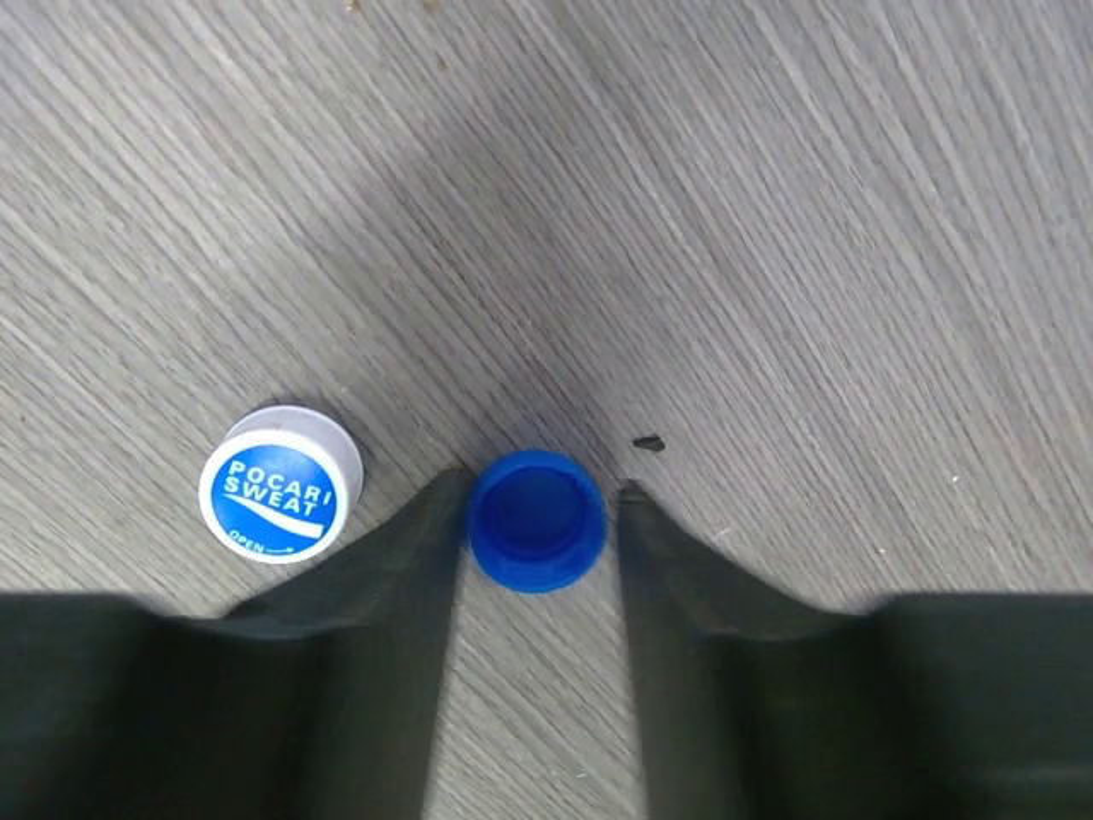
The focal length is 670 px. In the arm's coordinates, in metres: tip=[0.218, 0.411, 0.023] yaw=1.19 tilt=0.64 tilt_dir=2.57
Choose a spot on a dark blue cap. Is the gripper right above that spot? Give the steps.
Dark blue cap: at (538, 518)
Spot straight below the gripper: (536, 490)
Offset right in the image ≈ 0.000 m
Offset up in the image ≈ -0.004 m
Image right, in the arm's axes = (cos(yaw), sin(yaw)) = (cos(1.19), sin(1.19)) = (0.372, 0.928)
Image up, in the arm's axes = (-sin(yaw), cos(yaw)) = (-0.928, 0.372)
Move = offset right × image right + offset up × image up = 0.000 × (0.372, 0.928) + (-0.004) × (-0.928, 0.372) = (0.004, -0.001) m
Goal = tip + move = (0.218, 0.411) + (0.004, -0.001) = (0.222, 0.410) m
Length of the move = √(0.004² + (-0.001)²) = 0.004 m
Lined up (within 0.02 m)? 0.004 < 0.02, so yes
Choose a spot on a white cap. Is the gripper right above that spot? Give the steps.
White cap: at (282, 482)
Spot straight below the gripper: (536, 490)
Offset right in the image ≈ -0.051 m
Offset up in the image ≈ 0.007 m
Image right, in the arm's axes = (cos(yaw), sin(yaw)) = (cos(1.19), sin(1.19)) = (0.372, 0.928)
Image up, in the arm's axes = (-sin(yaw), cos(yaw)) = (-0.928, 0.372)
Move = offset right × image right + offset up × image up = -0.051 × (0.372, 0.928) + 0.007 × (-0.928, 0.372) = (-0.025, -0.045) m
Goal = tip + move = (0.218, 0.411) + (-0.025, -0.045) = (0.193, 0.366) m
Length of the move = √((-0.025)² + (-0.045)²) = 0.051 m
Lined up (within 0.02 m)? 0.051 ≥ 0.02, so no
